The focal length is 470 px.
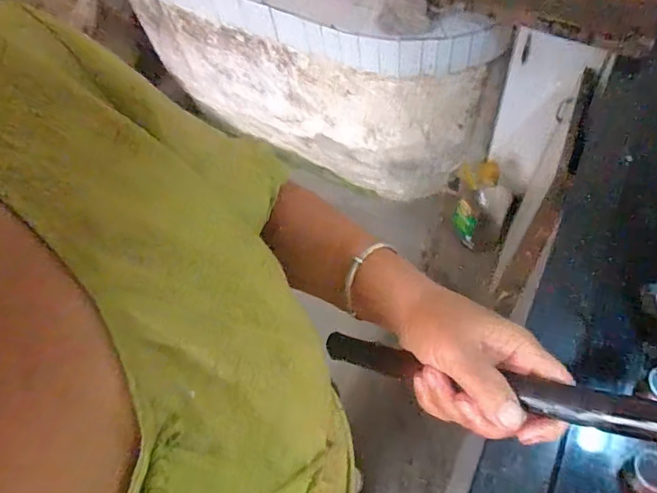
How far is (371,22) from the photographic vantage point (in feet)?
3.456

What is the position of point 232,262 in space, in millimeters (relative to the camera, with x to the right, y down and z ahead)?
(-52, 8, 273)

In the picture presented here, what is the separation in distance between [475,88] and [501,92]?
0.237 ft

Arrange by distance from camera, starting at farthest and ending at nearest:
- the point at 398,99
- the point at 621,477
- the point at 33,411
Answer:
1. the point at 398,99
2. the point at 621,477
3. the point at 33,411

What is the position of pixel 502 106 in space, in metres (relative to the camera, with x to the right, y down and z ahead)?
(0.479, -0.384, 1.212)

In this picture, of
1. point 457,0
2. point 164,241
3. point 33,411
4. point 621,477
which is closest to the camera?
point 33,411

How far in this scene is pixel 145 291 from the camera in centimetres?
22.1

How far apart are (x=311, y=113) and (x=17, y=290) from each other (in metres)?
1.351

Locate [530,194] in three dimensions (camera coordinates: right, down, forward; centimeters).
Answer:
(62.6, -16.3, 137.3)

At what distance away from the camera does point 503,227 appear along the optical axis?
138.9 cm

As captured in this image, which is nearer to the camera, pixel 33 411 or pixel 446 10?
pixel 33 411

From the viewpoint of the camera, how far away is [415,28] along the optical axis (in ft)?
3.319

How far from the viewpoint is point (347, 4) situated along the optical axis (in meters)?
1.108

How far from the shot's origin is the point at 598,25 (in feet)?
2.738

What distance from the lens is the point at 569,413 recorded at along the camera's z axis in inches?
9.84

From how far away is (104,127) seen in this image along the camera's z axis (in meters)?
0.227

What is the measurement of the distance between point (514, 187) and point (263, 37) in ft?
2.864

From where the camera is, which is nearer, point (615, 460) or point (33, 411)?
point (33, 411)

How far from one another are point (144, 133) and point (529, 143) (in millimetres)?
1240

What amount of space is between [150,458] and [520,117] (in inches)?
49.04

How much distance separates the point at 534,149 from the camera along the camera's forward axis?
4.156 ft

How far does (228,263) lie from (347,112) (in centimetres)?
117.0

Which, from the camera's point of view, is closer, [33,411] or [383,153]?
[33,411]
